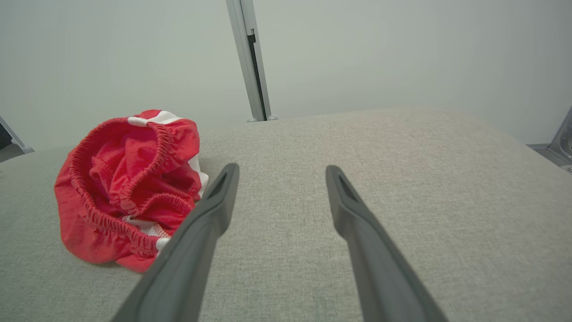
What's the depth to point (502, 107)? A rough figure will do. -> 0.65 metres.
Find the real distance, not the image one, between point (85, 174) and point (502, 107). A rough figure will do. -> 0.99 metres.
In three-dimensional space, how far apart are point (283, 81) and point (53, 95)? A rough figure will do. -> 0.80 metres.
